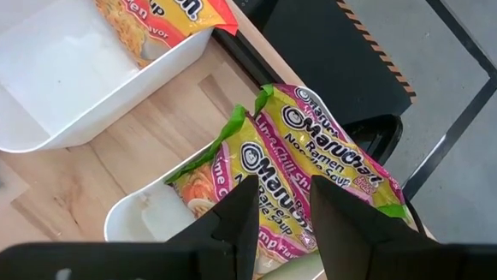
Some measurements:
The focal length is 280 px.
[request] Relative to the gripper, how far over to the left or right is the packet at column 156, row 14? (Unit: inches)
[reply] left by 3.5 inches
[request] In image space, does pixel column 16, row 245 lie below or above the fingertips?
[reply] below
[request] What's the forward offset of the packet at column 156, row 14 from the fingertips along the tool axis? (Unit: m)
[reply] 0.136 metres
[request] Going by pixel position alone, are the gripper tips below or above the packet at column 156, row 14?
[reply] below
